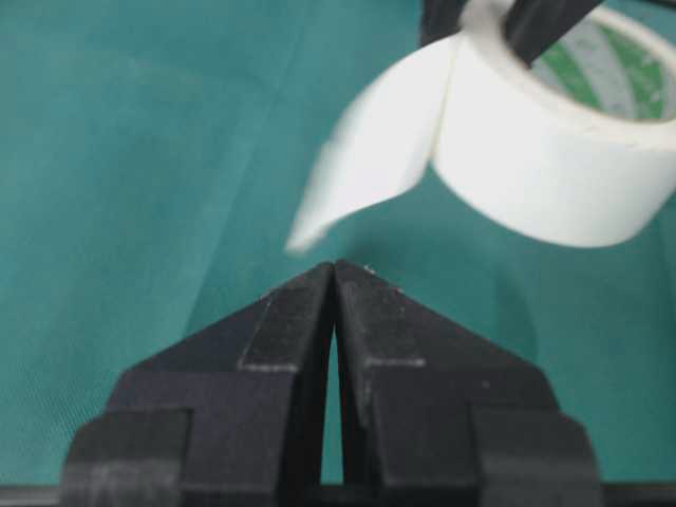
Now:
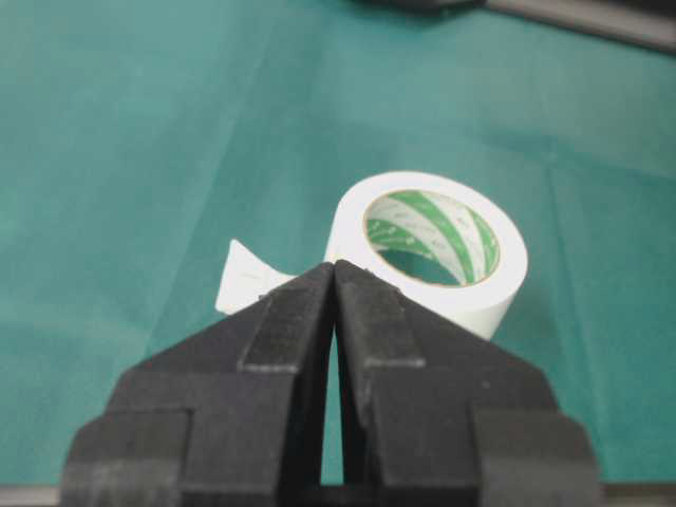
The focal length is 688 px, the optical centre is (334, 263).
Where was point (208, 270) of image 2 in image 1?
hidden
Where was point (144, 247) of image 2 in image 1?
[124, 340]
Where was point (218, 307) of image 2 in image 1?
hidden
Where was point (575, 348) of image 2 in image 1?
out of view
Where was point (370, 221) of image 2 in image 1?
hidden
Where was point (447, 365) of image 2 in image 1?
on the gripper
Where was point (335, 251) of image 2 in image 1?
hidden
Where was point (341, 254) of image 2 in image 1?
hidden
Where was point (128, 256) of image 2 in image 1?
[102, 354]
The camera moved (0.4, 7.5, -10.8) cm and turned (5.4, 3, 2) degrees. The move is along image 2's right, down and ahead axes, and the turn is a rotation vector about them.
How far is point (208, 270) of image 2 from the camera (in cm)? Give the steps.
Same point in image 1: hidden, so can't triangulate
Estimated depth ≈ 39.8 cm
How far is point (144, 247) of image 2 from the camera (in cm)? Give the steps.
Same point in image 1: (124, 340)
Lens distortion: small
Without the rotation = (124, 340) rotated by (-5.4, -3, -2) degrees = (84, 417)
Disparity in y = 417 - 247 = 170 px
Pixels from centre = 417 - 263 = 154 px
Depth = (focal length × move down - pixels from centre × move ahead) / disparity = (688 × 7.5 - 154 × (-10.8)) / 170 = (5160 - (-1663.2)) / 170 = 6823.2 / 170 = 40.1 cm
